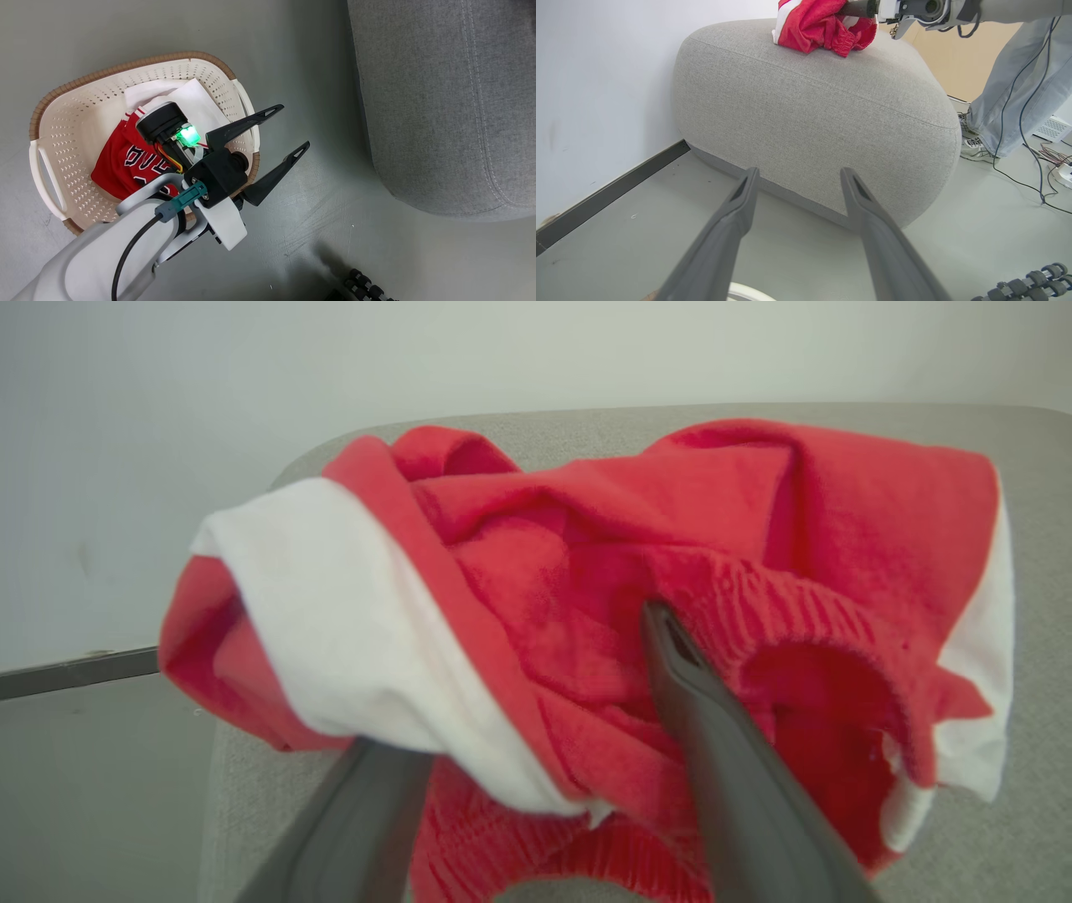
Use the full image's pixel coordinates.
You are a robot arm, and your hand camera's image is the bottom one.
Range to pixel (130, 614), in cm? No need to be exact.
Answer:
47 cm.
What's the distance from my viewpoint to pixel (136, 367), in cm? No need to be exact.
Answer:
28 cm.
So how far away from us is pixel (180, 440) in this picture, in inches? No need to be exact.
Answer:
13 in.
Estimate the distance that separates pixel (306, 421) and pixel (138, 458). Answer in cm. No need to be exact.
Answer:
14 cm.
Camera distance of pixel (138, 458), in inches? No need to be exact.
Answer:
13 in.
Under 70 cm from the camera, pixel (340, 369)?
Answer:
Yes.
